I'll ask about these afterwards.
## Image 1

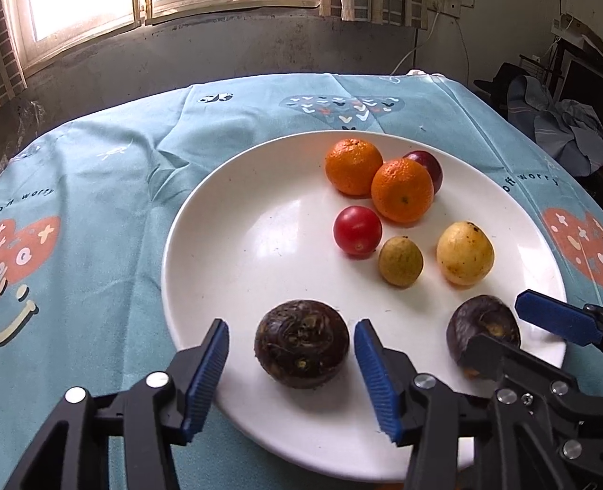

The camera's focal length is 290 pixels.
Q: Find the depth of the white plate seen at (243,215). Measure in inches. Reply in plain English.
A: About 7.7 inches.
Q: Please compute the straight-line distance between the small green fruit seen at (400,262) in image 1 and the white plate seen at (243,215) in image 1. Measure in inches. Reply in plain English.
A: approx 4.2 inches
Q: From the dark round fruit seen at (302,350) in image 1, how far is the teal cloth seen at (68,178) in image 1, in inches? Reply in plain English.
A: About 11.7 inches.
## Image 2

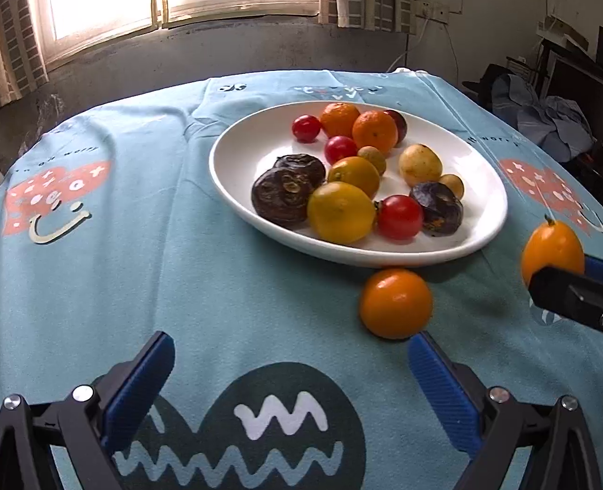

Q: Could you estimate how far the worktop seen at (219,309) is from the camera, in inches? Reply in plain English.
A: I'd say 6.2 inches.
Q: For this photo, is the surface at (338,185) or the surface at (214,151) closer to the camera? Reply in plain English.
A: The surface at (338,185), by the look of it.
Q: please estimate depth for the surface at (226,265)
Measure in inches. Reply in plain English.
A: Somewhere near 7.1 inches.
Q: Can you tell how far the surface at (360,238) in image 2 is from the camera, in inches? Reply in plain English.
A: Depth: 6.9 inches.
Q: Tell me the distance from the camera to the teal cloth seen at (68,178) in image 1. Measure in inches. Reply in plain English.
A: The depth is 9.0 inches.
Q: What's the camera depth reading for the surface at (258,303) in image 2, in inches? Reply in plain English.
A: 6.4 inches, roughly.
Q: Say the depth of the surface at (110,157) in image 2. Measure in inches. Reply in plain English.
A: The camera is 10.5 inches from the surface at (110,157) in image 2.
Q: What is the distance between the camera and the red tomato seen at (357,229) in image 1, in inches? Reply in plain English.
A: About 6.7 inches.
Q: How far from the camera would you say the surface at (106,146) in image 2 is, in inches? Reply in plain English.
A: 11.4 inches or so.
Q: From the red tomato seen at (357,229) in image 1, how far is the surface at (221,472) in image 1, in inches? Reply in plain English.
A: Roughly 5.9 inches in a straight line.
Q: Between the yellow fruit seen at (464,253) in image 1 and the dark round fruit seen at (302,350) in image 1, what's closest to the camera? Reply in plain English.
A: The dark round fruit is closer to the camera.
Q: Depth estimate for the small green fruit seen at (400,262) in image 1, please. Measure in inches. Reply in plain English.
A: It's about 6.2 inches away.
